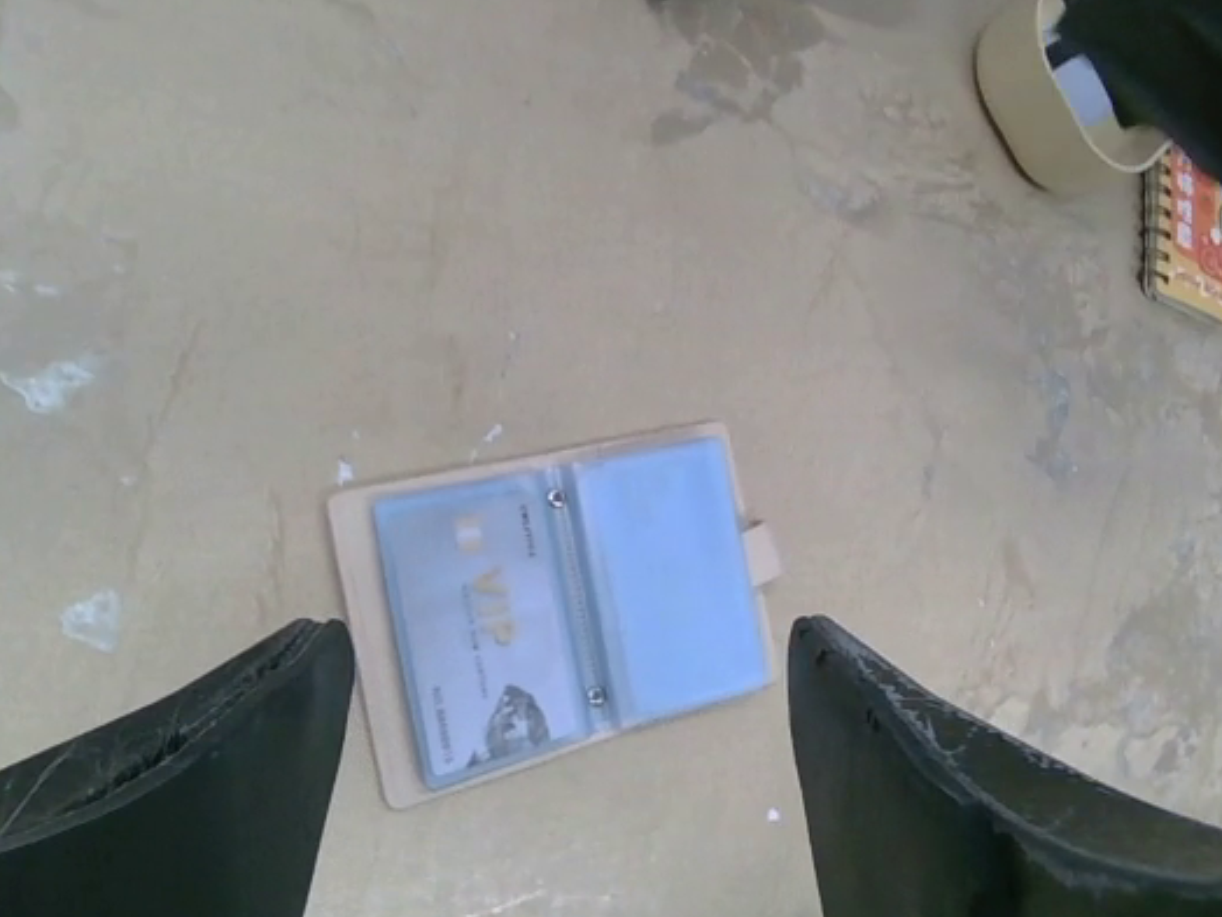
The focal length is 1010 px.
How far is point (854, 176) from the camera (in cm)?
44.7
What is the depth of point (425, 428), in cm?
34.1
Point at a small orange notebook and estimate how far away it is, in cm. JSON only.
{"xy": [1190, 269], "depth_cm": 54.2}
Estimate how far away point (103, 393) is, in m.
0.295
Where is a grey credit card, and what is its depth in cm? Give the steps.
Location: (469, 549)
Opposite edges: (458, 489), (509, 762)
Size in pixels = sqrt((509 - 458)**2 + (762 - 489)**2) = 278 px
True size ~ 9.3 cm
Distance from the camera = focal length * true size / size in pixels = 1010 * 9.3 / 278 = 33.8 cm
